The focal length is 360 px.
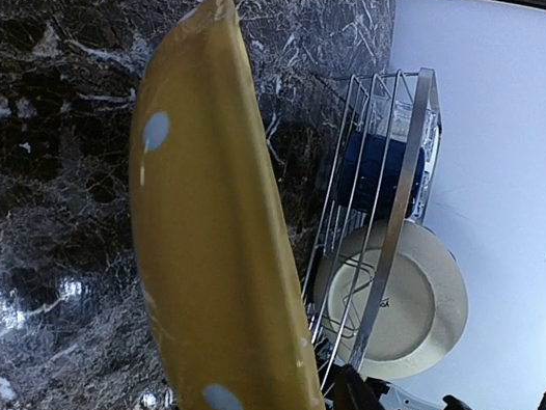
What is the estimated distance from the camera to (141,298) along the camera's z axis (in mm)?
207

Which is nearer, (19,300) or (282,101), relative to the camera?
(19,300)

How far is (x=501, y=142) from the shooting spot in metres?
0.577

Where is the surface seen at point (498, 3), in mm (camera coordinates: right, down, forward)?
(463, -405, 543)

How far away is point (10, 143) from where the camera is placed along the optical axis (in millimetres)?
117

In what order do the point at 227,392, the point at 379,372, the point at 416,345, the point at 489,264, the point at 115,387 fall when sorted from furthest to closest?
the point at 489,264 > the point at 379,372 > the point at 416,345 > the point at 115,387 > the point at 227,392

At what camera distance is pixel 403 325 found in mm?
367

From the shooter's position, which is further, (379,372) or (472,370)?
(472,370)

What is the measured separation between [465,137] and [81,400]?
2.295ft

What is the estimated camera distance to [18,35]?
0.346 ft

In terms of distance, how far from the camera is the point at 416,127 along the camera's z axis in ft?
1.027

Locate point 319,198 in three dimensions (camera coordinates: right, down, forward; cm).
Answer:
(5.6, -0.7, 42.7)

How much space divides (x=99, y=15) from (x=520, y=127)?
0.698 meters

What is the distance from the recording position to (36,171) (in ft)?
0.430

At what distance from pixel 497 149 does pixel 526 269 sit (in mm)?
240

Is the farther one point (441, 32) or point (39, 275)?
point (441, 32)

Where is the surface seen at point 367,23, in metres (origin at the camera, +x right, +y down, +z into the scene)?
(0.137, -0.259, 0.453)

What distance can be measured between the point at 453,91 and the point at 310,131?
0.425m

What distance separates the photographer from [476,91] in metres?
0.590

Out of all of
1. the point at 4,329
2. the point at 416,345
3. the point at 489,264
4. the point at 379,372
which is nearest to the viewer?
the point at 4,329

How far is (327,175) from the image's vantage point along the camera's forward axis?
43.6cm

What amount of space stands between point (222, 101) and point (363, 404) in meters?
0.073

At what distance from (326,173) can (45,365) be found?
359mm
